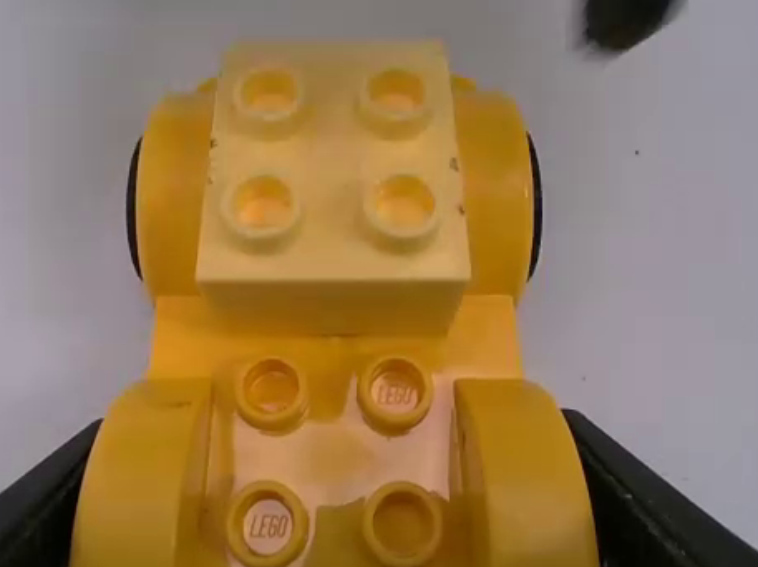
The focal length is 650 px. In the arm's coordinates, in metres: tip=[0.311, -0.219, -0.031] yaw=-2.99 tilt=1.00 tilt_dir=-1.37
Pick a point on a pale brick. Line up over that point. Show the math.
Pale brick: at (334, 226)
Spot straight below the gripper: (334, 451)
Offset right in the image ≈ 0.003 m
Offset up in the image ≈ 0.019 m
Image right, in the arm's axes = (cos(yaw), sin(yaw)) = (cos(-2.99), sin(-2.99)) = (-0.989, -0.151)
Image up, in the arm's axes = (-sin(yaw), cos(yaw)) = (0.151, -0.989)
Move = offset right · image right + offset up · image up = 0.003 · (-0.989, -0.151) + 0.019 · (0.151, -0.989) = (0.000, -0.019) m
Goal = tip + move = (0.311, -0.219) + (0.000, -0.019) = (0.311, -0.238) m
Length of the move = √(0.000² + (-0.019)²) = 0.019 m
Already lined up (within 0.02 m)? 0.019 < 0.02, so yes
